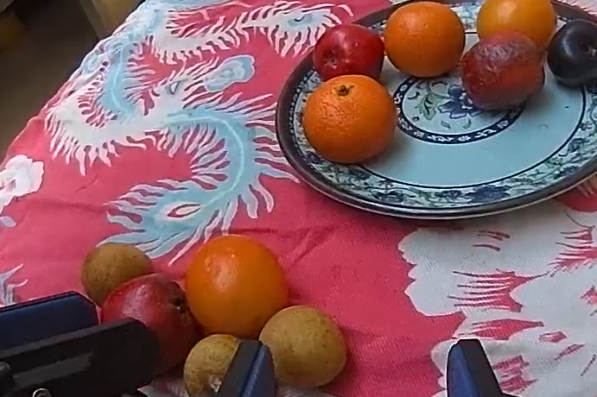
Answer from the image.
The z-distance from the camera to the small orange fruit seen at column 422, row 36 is 20.9 centimeters.
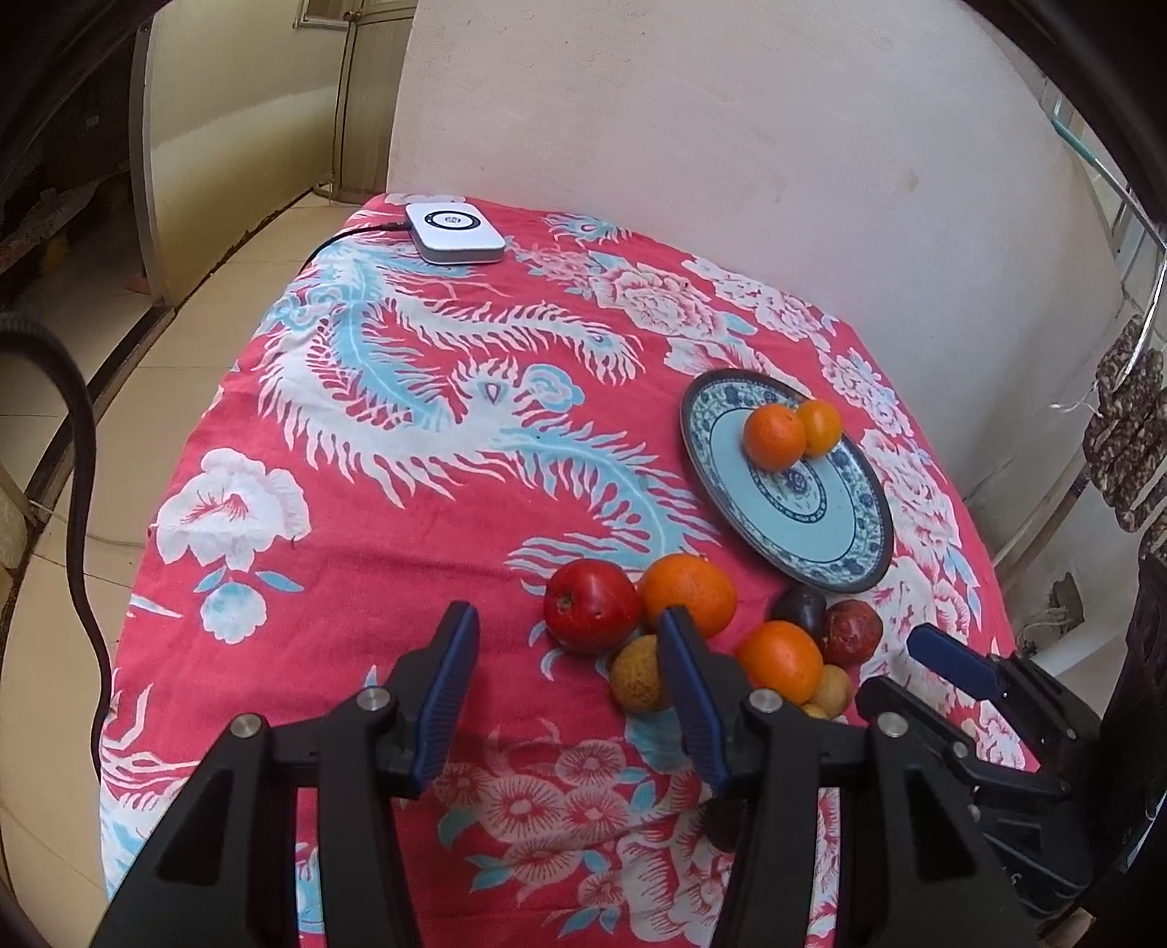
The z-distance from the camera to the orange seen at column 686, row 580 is 13.6 centimeters.
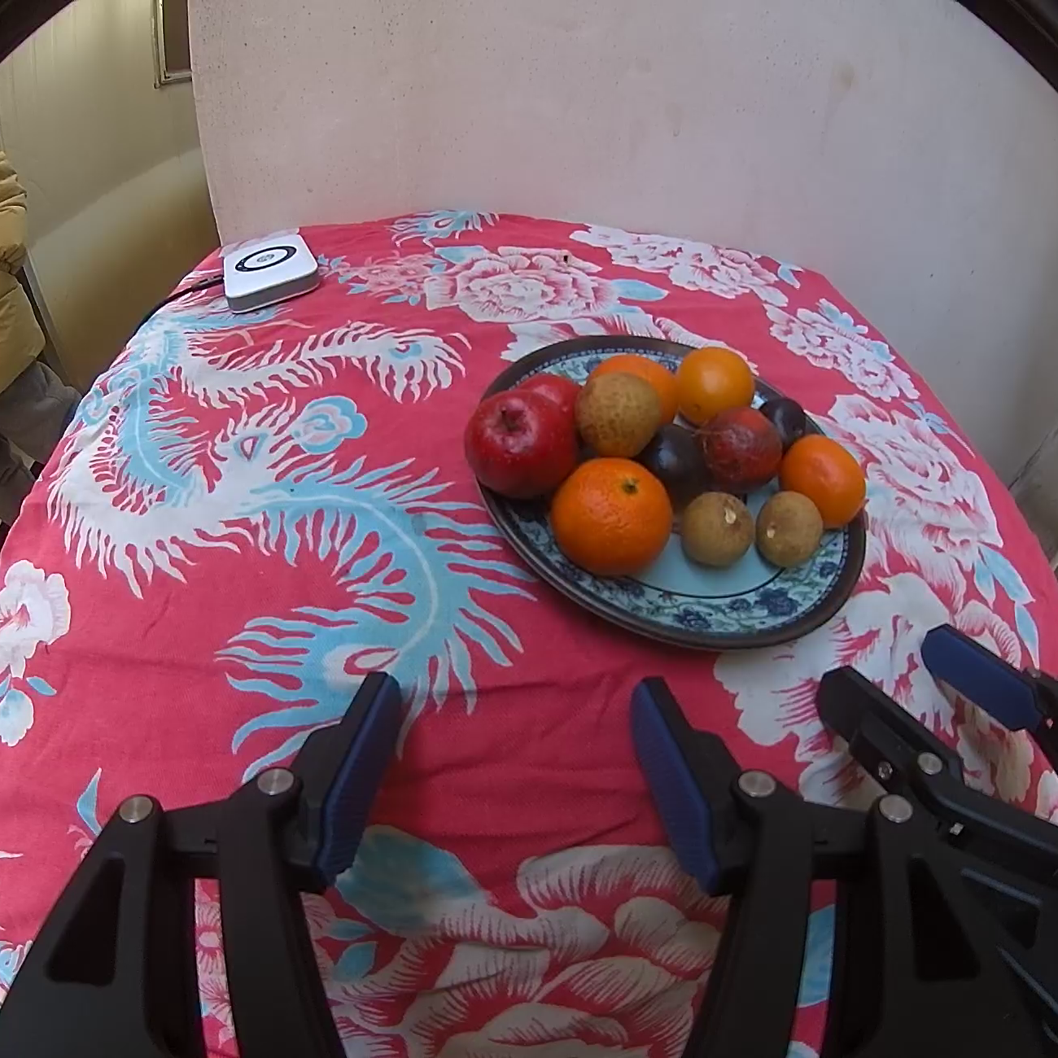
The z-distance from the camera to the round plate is 14.2 centimeters.
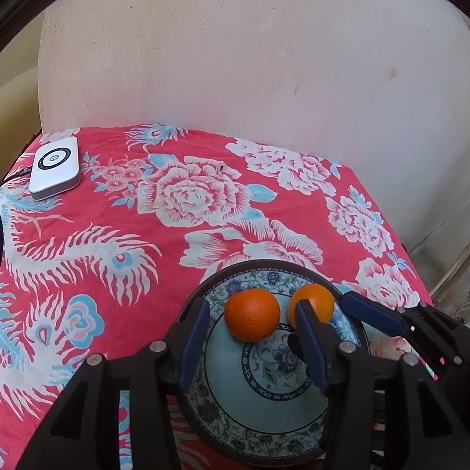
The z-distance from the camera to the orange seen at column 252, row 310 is 12.5 centimeters.
